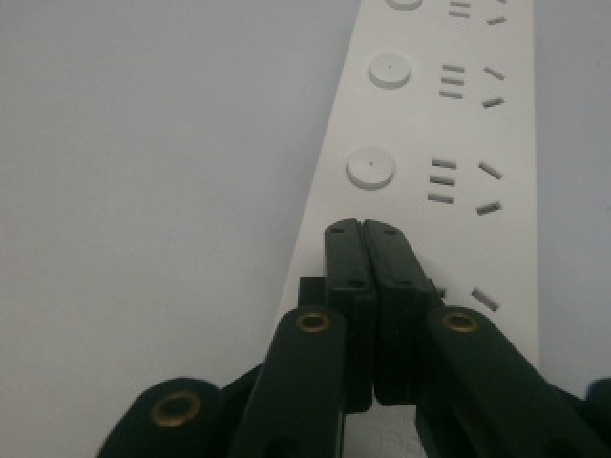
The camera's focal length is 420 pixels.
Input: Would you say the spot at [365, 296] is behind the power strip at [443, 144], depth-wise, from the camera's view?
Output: No.
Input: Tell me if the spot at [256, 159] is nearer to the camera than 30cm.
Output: Yes.
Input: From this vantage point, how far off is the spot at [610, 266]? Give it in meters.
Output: 0.147m.
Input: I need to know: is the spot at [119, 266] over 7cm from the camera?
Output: Yes.
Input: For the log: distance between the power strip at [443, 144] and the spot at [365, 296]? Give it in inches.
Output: 3.3in.
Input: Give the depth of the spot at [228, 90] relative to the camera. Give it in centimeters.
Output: 19.3cm.
